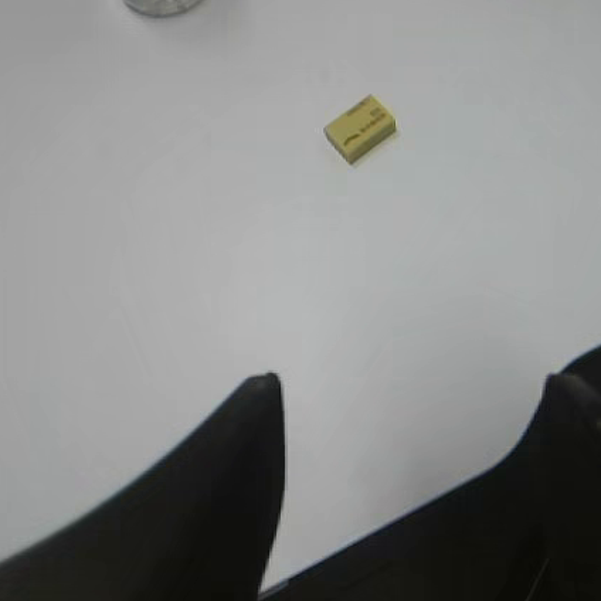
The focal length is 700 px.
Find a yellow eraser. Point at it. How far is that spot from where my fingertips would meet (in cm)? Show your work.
Where the fingertips would meet: at (408, 443), depth ≈ 12.0 cm
Yellow eraser: at (369, 122), depth ≈ 35.7 cm
Ahead = object depth − fingertip depth = 35.7 − 12.0 = 23.7 cm
Right of the fingertips ≈ -1.5 cm
Down from the fingertips ≈ -9.5 cm
Total distance = √(ahead² + right² + down²) = √(23.7² + (-1.5)² + (-9.5)²) = 25.6 cm
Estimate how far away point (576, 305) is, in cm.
32.5
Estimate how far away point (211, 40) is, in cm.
39.6
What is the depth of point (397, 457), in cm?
30.5
